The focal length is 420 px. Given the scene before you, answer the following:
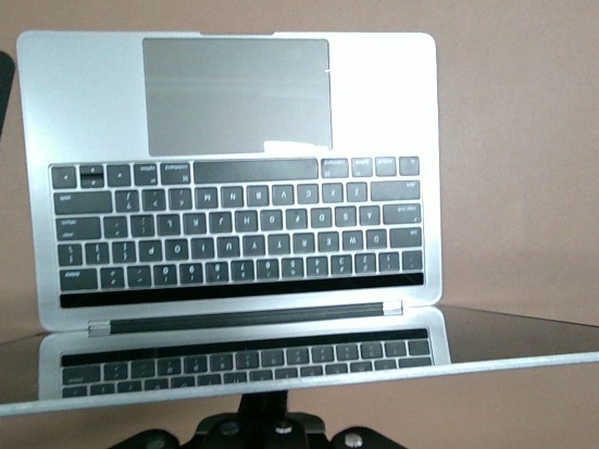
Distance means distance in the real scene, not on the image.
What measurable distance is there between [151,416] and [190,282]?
0.358 feet

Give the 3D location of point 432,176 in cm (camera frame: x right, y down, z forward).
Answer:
(10.4, -3.7, 33.1)

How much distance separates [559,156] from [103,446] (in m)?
0.429

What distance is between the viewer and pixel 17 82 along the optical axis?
29.8 cm

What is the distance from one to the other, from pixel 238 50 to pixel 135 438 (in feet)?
0.894

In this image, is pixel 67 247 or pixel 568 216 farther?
pixel 568 216

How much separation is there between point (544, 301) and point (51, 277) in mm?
388

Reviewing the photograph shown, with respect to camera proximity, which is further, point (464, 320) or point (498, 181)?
point (498, 181)

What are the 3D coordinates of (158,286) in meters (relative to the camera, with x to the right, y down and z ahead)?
(-0.104, 0.046, 0.306)

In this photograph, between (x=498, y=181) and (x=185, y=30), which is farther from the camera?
(x=498, y=181)

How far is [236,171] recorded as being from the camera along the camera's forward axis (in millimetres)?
311

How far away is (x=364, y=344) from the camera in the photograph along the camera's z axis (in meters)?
0.296

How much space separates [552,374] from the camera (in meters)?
0.355

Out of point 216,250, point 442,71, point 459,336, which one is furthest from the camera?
point 442,71

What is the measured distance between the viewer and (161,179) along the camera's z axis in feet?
0.997

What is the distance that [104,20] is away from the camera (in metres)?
0.305

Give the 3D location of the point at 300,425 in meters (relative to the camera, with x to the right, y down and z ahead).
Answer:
(0.000, 0.058, 0.118)

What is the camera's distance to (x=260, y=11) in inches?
12.54

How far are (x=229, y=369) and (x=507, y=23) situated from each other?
339 mm

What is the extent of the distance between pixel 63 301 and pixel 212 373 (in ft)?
0.409

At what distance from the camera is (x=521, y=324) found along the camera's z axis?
0.323m

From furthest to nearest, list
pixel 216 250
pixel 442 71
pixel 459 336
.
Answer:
pixel 442 71, pixel 216 250, pixel 459 336

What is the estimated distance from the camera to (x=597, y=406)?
360 millimetres
